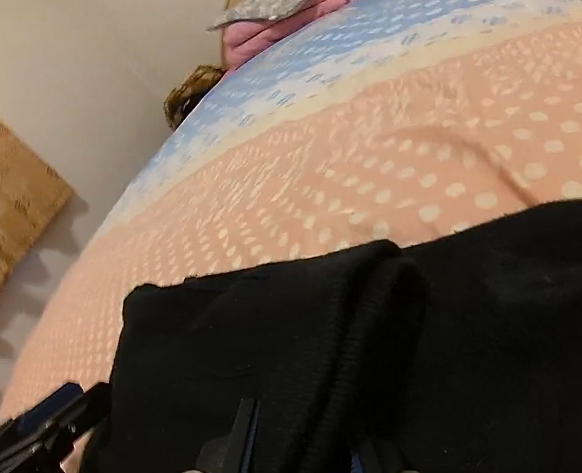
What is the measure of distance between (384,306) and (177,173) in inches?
18.87

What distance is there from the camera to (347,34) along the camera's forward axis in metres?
0.608

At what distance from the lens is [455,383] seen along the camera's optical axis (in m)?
0.094

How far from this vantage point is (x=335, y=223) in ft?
0.607

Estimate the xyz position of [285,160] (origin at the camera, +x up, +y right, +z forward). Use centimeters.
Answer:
(6.2, -0.5, 29.9)

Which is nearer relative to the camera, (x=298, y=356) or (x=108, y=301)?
(x=298, y=356)

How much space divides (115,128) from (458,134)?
6.210ft

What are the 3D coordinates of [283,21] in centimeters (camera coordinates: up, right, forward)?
(77.0, -2.8, 115.2)

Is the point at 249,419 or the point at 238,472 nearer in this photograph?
the point at 238,472

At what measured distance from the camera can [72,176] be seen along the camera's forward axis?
1.480 metres

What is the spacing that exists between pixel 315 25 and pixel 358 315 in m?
1.114

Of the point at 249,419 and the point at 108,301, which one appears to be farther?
the point at 108,301

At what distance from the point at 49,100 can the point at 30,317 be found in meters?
1.026

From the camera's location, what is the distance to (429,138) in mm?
187

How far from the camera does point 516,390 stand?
3.23 inches

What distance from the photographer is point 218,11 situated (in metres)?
1.579

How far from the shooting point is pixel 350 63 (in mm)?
428
